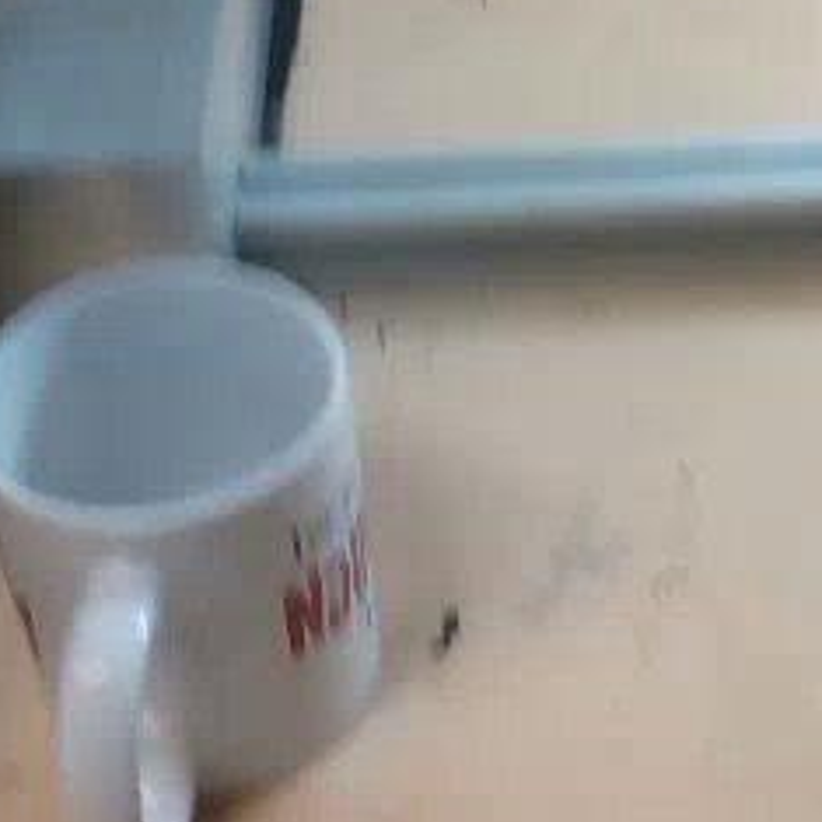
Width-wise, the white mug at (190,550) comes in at 3.0 in.
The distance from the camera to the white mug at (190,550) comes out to 16.8 in.
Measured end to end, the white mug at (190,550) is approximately 4.8 in.
